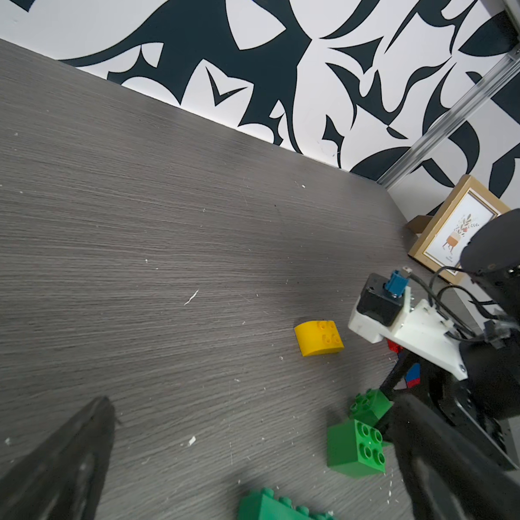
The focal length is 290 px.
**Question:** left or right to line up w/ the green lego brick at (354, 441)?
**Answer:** right

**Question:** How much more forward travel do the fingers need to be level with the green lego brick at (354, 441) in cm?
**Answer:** 9.6

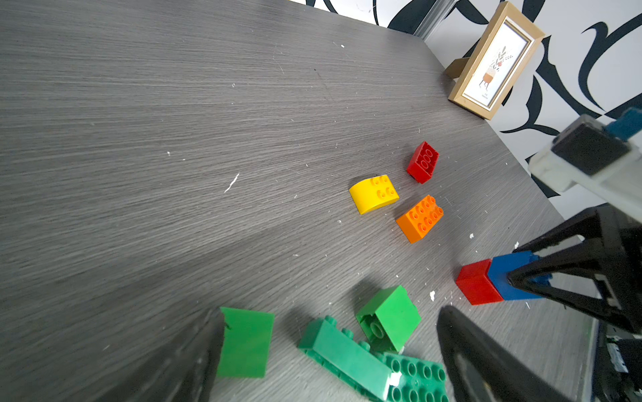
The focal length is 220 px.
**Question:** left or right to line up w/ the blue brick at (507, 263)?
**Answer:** right

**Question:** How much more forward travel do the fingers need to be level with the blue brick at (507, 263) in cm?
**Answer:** 12.1

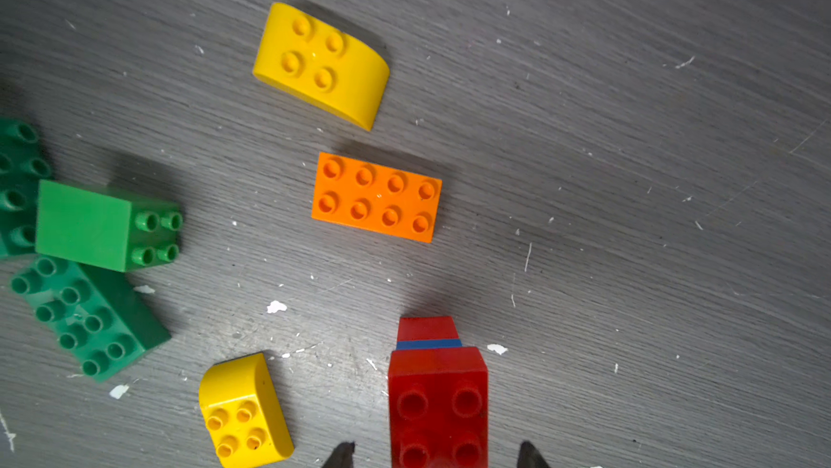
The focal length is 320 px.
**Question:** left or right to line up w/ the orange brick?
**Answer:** left

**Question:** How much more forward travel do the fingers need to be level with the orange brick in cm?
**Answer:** 9.7

